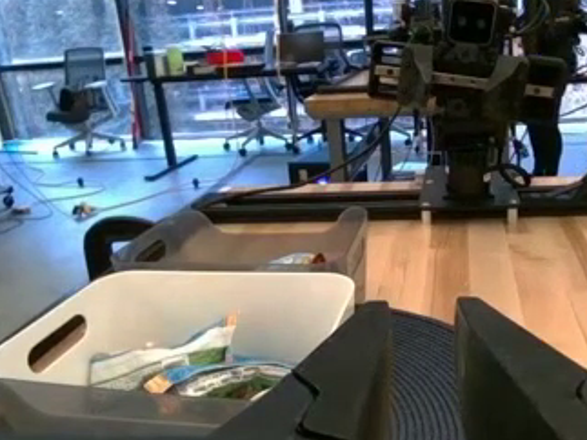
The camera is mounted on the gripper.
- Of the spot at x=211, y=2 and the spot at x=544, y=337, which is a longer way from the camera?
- The spot at x=211, y=2
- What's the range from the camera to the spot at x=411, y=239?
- Around 0.68 m
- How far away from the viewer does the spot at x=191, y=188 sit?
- Around 4.09 m
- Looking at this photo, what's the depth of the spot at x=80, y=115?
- Around 5.13 m
